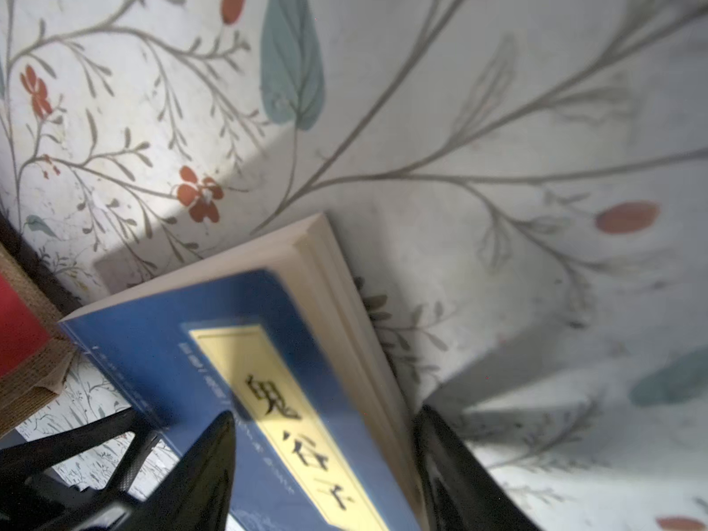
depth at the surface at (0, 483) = 12 cm
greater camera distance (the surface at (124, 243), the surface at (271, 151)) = the surface at (124, 243)
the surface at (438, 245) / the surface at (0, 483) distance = 20 cm
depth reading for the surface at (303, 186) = 8 cm
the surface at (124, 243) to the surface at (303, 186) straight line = 10 cm
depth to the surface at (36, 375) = 16 cm
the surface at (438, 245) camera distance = 7 cm
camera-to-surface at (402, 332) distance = 9 cm
